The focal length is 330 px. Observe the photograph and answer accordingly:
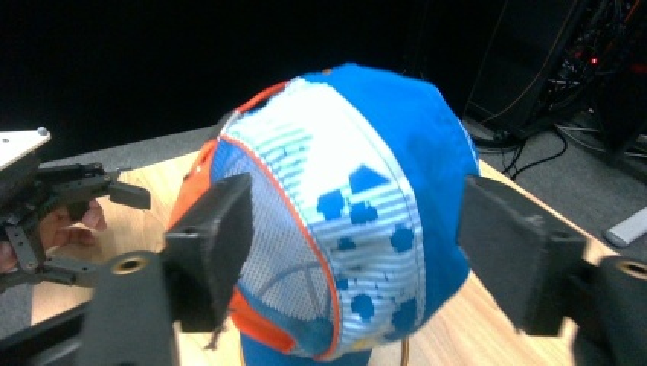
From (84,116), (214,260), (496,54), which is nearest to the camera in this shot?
(214,260)

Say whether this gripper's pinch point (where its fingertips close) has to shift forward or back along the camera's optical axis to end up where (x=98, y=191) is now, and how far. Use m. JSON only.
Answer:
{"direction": "forward", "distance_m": 0.215}

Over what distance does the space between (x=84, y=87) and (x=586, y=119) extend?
227.8 centimetres

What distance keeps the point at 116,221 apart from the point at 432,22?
1373 mm

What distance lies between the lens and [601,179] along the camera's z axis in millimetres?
1439

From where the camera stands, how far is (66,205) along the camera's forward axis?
317 mm

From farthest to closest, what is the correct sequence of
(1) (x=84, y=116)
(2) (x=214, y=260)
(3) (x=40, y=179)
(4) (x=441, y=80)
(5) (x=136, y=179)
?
(4) (x=441, y=80)
(1) (x=84, y=116)
(5) (x=136, y=179)
(3) (x=40, y=179)
(2) (x=214, y=260)

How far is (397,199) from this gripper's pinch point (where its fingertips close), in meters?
0.022

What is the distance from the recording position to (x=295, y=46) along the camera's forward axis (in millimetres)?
1266

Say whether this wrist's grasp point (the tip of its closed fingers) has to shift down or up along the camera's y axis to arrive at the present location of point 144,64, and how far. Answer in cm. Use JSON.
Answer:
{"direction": "up", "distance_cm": 39.7}

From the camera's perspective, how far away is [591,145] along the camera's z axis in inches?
63.33

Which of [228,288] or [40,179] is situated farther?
[40,179]

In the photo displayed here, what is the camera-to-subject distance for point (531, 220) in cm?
7.3

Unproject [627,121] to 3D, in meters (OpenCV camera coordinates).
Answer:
(1.215, -0.245, 1.313)

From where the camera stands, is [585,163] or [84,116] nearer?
[84,116]

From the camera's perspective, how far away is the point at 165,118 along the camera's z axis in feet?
4.083

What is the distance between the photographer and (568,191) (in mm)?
1374

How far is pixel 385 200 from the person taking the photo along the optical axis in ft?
0.401

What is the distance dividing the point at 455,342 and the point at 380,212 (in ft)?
0.867

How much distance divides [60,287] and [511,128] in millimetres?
1658

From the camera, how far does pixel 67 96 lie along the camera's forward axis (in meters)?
1.058

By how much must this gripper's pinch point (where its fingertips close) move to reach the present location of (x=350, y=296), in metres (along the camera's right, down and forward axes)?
(0.002, 0.037, 0.015)

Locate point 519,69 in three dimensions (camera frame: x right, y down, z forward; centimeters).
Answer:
(76.4, -44.0, 127.9)

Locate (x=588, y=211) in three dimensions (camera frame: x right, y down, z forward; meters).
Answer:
(1.043, 0.112, 1.294)

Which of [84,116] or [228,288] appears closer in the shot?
[228,288]

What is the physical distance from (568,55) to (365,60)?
0.980 metres

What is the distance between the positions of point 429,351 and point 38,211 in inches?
14.78
